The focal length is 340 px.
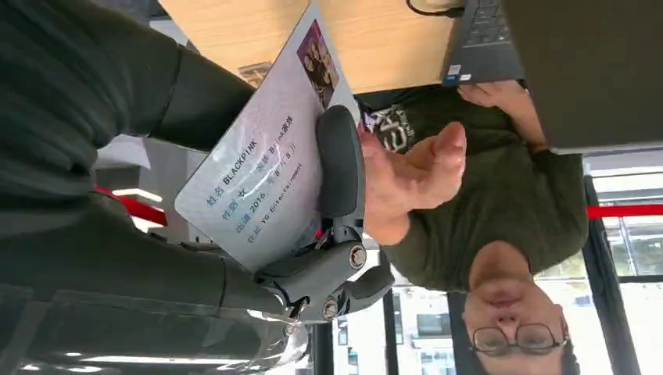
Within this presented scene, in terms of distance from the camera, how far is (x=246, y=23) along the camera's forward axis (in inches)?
17.21

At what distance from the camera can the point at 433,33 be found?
463mm

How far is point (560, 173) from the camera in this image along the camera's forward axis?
0.715 meters

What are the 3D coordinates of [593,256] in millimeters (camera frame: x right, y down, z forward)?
(2202, 564, 2826)

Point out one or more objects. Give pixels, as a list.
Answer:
- card (266, 165)

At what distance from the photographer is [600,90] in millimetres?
244

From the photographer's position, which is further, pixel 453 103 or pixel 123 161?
pixel 123 161

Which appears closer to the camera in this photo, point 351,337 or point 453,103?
point 453,103

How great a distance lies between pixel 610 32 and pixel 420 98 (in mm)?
608

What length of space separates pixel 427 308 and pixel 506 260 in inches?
103.29

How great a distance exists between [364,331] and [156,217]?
243.5 cm

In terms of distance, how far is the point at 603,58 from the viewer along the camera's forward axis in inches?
10.06

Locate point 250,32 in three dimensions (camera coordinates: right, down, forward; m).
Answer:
(-0.110, -0.213, 0.453)

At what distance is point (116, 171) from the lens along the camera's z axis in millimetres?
2826

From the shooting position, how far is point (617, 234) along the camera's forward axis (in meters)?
2.945

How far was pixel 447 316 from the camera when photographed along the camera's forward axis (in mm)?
3002

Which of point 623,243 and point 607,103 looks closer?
point 607,103

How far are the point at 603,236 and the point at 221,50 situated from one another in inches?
136.03
